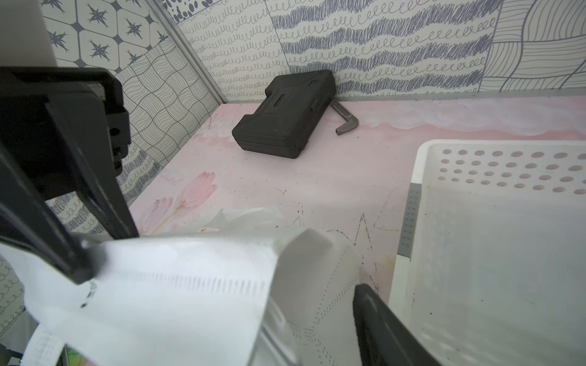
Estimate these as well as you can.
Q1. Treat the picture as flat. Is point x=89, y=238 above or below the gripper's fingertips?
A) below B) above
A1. B) above

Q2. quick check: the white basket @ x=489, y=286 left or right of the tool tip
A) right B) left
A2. A) right

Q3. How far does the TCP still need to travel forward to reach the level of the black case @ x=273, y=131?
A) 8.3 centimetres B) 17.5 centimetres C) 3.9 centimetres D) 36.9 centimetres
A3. D) 36.9 centimetres

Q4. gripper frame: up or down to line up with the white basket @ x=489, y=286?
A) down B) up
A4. A) down

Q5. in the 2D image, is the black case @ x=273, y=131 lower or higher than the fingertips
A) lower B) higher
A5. B) higher

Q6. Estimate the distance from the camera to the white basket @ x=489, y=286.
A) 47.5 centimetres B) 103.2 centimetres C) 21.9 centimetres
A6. C) 21.9 centimetres

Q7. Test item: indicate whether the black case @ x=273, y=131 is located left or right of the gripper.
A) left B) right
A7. A) left

